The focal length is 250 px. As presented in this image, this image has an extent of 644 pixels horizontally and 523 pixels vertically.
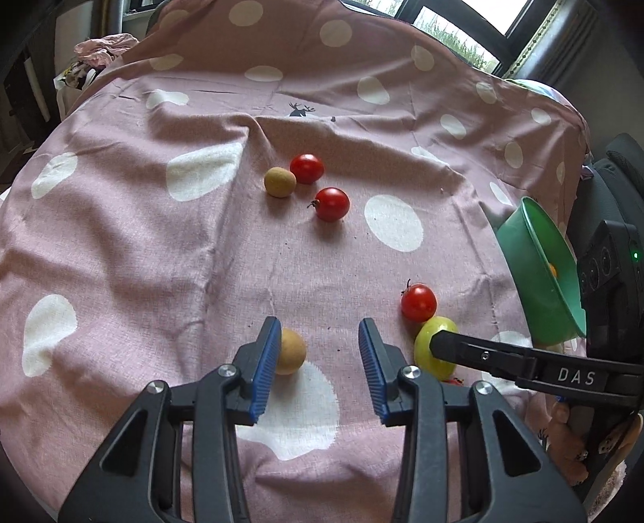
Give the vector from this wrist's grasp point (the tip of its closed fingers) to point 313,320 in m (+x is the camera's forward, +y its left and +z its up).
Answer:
(0.029, 0.006, -0.002)

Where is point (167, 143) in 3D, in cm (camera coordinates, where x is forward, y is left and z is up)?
(18.2, 14.8, 11.5)

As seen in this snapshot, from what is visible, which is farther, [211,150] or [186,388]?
[211,150]

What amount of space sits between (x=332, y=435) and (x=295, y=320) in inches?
3.05

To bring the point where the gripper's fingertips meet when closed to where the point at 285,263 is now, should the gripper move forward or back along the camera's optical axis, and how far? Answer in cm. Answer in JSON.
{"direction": "forward", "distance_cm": 4.4}

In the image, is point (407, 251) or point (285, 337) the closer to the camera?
point (285, 337)

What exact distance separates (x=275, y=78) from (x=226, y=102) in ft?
0.445

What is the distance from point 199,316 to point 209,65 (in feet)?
1.452

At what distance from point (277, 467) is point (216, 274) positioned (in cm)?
10.9

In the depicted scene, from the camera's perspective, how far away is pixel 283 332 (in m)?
0.129

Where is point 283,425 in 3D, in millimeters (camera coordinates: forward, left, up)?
(118, 22, -93)

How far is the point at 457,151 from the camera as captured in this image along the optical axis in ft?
1.312

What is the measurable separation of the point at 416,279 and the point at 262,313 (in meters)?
0.132

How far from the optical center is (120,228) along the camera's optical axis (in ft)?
0.423

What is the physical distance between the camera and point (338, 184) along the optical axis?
236 millimetres

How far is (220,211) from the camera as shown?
0.142 metres

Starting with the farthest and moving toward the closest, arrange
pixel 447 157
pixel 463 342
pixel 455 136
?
pixel 455 136, pixel 447 157, pixel 463 342

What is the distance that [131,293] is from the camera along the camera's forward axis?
4.58 inches

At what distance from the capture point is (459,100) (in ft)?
1.360

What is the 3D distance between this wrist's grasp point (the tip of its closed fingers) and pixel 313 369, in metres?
0.033

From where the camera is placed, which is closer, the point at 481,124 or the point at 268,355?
the point at 268,355

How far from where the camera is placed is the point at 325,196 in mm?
192

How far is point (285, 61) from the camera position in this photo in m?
0.343

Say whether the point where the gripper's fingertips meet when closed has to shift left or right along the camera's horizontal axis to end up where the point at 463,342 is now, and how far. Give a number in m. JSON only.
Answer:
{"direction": "right", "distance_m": 0.081}

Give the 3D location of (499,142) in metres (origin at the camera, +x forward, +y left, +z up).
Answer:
(0.432, -0.428, 0.295)

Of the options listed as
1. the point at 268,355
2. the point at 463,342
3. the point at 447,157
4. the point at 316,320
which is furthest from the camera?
the point at 447,157

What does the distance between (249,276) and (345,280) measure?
0.070 meters
